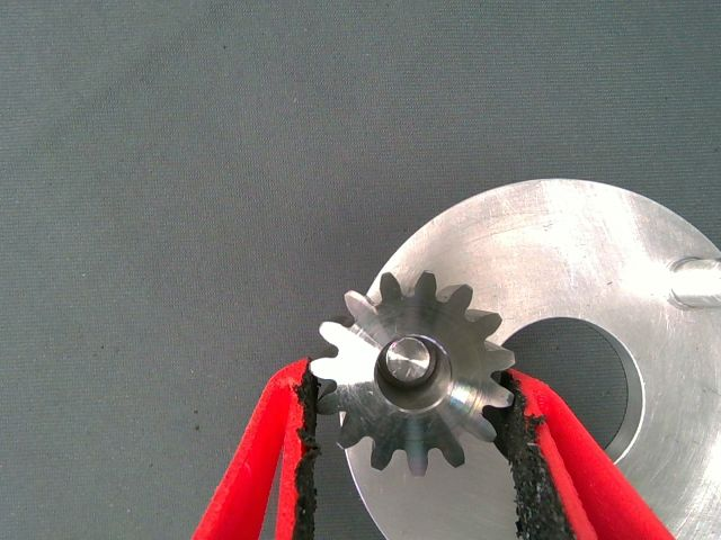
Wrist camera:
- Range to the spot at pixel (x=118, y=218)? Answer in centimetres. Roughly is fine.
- The spot at pixel (x=118, y=218) sits about 14 cm away.
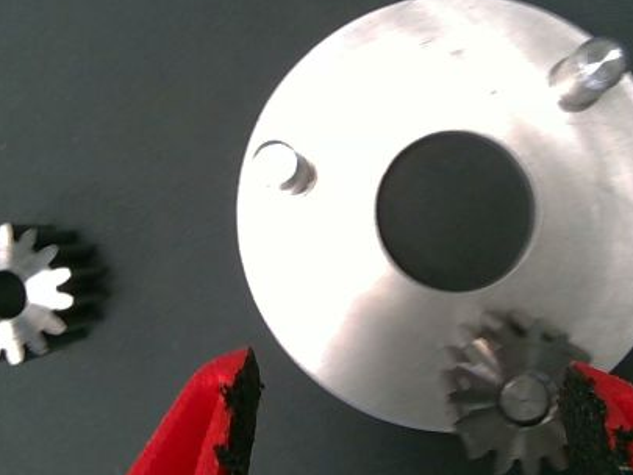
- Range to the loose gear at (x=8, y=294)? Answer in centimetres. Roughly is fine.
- The loose gear at (x=8, y=294) sits about 19 cm away.
